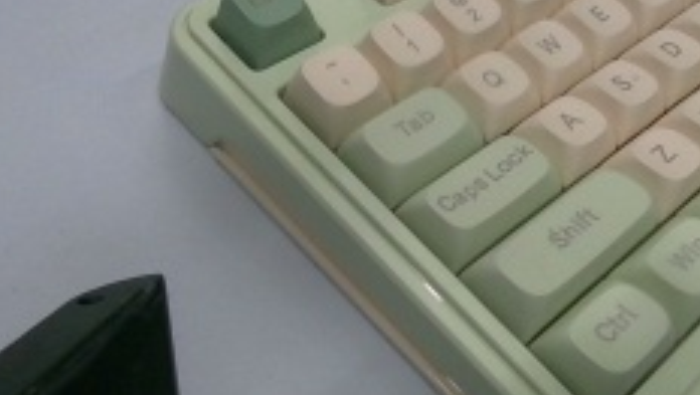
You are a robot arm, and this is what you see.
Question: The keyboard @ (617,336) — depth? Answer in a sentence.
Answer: From the lens, the keyboard @ (617,336) is about 0.11 m away.

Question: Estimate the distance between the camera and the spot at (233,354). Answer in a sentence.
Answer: The spot at (233,354) appears at a camera distance of 0.14 m.

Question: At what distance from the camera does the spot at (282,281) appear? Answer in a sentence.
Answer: The scene depth at the spot at (282,281) is 0.15 m.

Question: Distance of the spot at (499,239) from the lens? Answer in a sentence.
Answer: Measured from the camera, the spot at (499,239) is 0.13 m away.

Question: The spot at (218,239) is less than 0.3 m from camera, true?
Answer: yes

